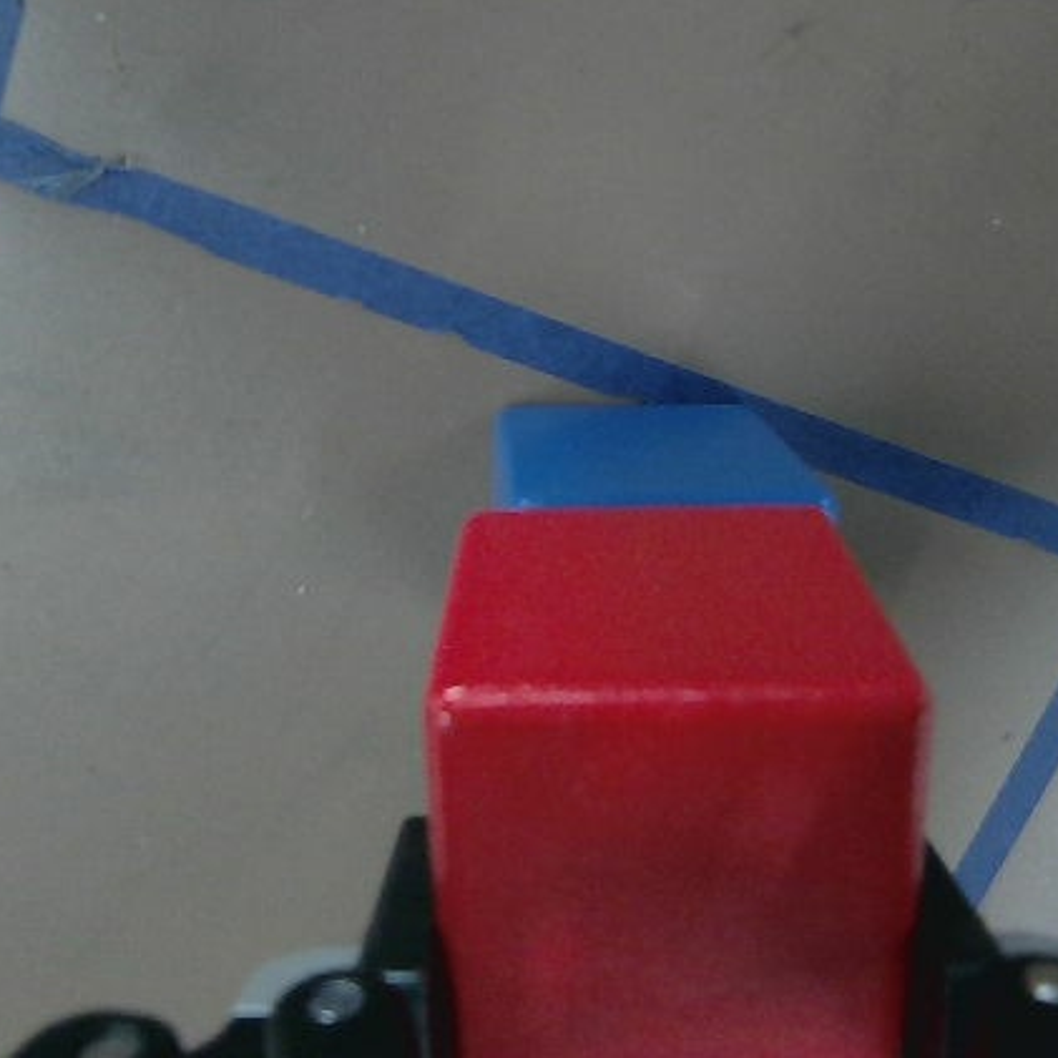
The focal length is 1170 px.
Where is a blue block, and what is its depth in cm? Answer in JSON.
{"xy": [566, 456], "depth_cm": 18.9}
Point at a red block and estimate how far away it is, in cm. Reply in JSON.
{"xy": [677, 694], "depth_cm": 12.2}
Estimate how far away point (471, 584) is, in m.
0.14
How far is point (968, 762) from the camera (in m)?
0.25
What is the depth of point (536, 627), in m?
0.13
